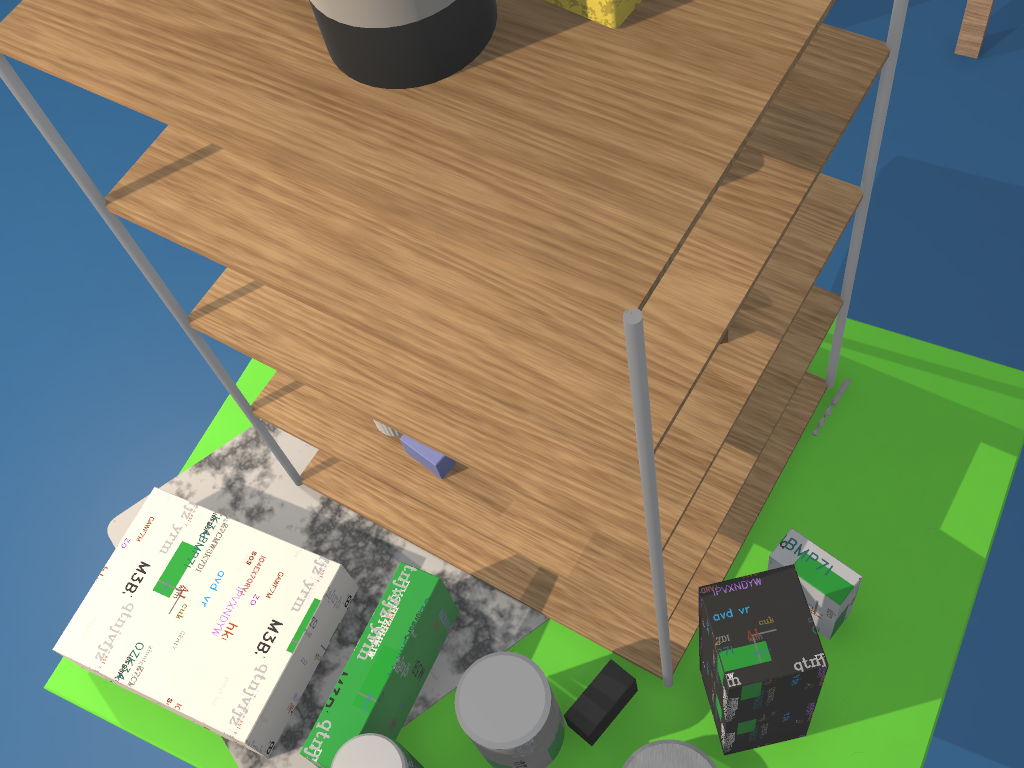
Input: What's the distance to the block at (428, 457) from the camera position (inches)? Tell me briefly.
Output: It's 36.6 inches away.
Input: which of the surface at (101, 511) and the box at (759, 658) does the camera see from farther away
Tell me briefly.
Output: The surface at (101, 511) is the more distant one.
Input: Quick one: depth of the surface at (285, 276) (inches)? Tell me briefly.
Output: Roughly 28.0 inches.
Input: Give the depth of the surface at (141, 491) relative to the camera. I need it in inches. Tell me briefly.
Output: About 81.9 inches.
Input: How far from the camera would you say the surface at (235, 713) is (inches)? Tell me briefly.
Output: It's 38.2 inches away.
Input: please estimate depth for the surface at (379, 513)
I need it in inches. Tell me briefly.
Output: I'd estimate 43.3 inches.
